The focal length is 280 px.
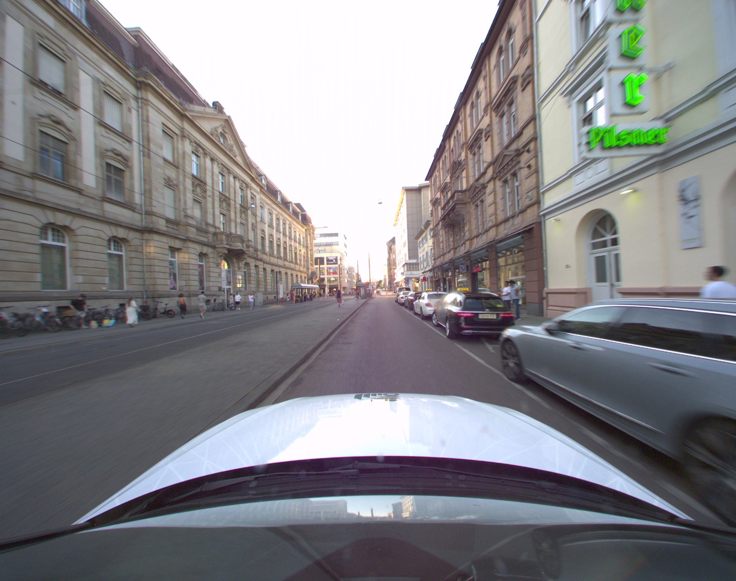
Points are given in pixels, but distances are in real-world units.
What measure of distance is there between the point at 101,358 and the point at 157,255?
654 inches

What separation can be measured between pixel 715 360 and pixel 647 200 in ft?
25.3

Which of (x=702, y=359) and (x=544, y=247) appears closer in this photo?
(x=702, y=359)

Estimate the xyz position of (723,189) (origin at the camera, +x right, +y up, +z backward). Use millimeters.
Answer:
(7442, 2084, -5859)

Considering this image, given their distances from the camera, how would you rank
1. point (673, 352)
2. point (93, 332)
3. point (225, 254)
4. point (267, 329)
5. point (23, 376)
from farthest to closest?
1. point (225, 254)
2. point (93, 332)
3. point (267, 329)
4. point (23, 376)
5. point (673, 352)

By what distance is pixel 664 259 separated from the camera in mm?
7018

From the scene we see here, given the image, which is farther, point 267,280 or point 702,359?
point 267,280

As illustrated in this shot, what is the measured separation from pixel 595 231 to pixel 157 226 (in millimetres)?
26474

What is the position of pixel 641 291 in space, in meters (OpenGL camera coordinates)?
(7.31, -0.08, -7.49)

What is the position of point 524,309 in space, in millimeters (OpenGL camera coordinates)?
(7339, -968, -13380)

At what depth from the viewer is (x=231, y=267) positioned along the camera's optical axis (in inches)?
1215

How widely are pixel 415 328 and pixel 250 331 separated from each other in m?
6.40

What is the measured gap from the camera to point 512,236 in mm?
12625

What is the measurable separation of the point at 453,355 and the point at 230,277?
99.3 feet

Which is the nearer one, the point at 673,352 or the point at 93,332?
the point at 673,352

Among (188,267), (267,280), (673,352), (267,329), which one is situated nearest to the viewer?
(673,352)

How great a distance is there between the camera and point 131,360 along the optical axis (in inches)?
255

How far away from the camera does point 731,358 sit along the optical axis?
186cm

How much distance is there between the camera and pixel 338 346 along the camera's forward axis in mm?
7687

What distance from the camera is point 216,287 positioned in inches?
1071

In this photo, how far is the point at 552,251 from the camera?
11.3m

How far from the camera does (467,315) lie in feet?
26.0

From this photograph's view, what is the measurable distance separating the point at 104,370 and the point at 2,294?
42.0 ft
